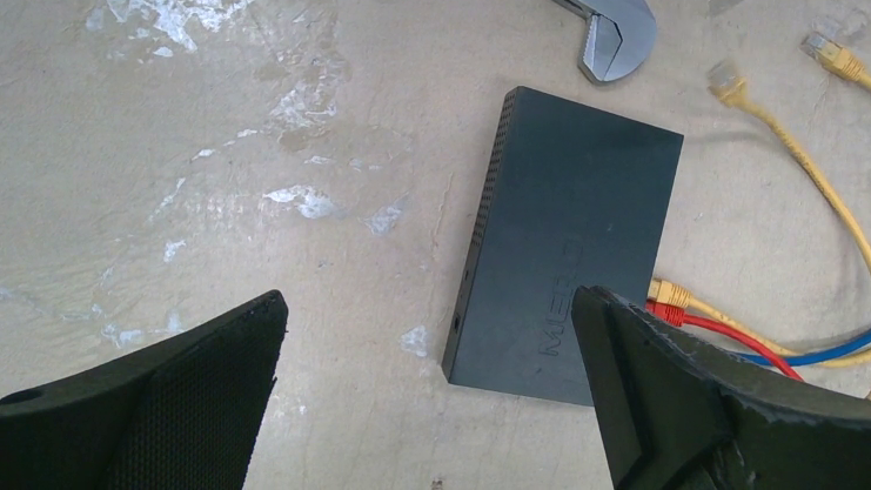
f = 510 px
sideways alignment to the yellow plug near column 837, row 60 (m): right 0.246
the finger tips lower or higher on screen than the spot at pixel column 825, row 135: lower
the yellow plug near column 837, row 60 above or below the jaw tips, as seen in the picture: above
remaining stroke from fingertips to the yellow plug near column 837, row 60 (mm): 203
